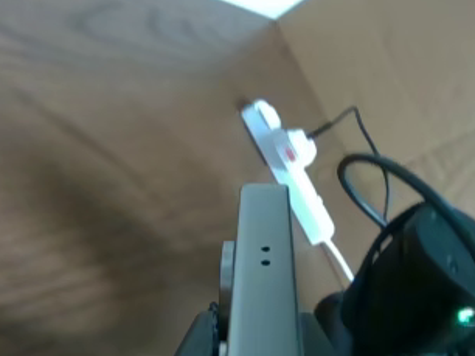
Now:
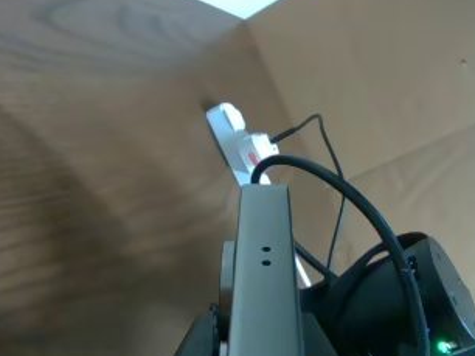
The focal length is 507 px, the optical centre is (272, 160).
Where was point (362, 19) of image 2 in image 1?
[392, 10]
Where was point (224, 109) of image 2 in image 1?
[258, 107]
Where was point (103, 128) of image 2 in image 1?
[142, 130]
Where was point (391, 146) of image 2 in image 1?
[429, 138]
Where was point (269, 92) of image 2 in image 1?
[302, 90]
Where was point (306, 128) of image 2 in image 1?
[343, 122]
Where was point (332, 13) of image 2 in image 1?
[362, 6]
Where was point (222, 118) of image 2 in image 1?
[257, 116]
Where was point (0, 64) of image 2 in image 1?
[41, 72]
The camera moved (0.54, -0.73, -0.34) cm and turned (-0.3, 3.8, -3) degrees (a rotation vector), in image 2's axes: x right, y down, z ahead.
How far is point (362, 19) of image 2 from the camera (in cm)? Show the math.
Same point in image 1: (392, 10)
Lens distortion: small
With the camera's turn undone = (392, 10) rotated by (0.3, -3.8, 3) degrees = (365, 15)
Shift in y = 15 - 19 = -4 px, too small to triangulate
Depth ≈ 103.7 cm
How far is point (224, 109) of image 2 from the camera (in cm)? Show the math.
Same point in image 1: (258, 107)
Lens distortion: small
With the camera's turn undone = (258, 107) rotated by (0.3, -3.8, 3) degrees = (227, 103)
Shift in y = 103 - 109 = -6 px, too small to triangulate
Depth ≈ 68.1 cm
